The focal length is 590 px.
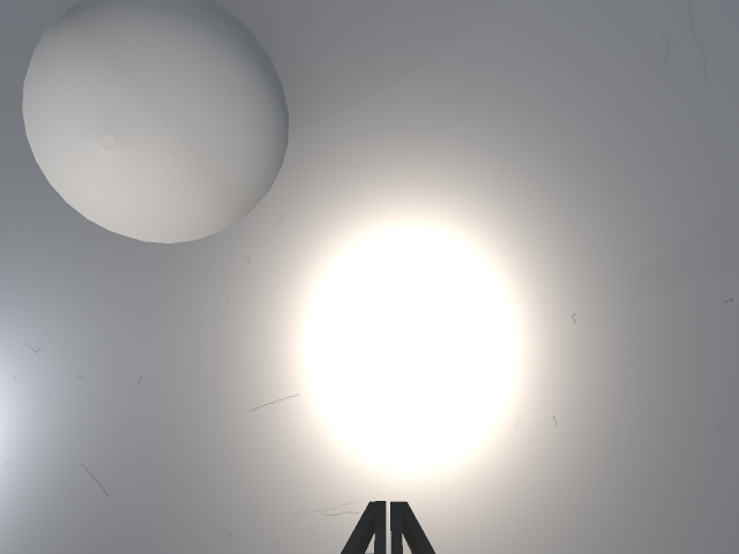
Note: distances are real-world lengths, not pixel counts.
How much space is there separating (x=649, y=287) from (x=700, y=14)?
52 mm

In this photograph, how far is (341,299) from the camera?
12.9cm

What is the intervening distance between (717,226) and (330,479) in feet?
0.34

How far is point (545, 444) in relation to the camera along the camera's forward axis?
0.14 metres

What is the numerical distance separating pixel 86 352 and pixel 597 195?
0.387 feet

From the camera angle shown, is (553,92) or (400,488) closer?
(553,92)

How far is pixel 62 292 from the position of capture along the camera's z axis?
5.22 inches

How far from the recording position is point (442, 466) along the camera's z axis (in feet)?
0.48

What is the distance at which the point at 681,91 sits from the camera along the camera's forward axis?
0.11 m

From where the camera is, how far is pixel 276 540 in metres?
0.16

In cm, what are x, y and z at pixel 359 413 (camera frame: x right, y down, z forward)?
(-0.2, 3.2, 14.1)

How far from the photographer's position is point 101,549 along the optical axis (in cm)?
16.3

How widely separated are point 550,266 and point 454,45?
1.89 inches

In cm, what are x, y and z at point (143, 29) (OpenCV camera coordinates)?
(-3.0, -3.3, 7.8)

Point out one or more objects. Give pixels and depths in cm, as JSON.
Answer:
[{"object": "ball", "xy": [156, 115], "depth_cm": 7.8}]

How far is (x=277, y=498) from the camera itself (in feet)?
0.50

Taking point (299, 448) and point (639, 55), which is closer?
point (639, 55)
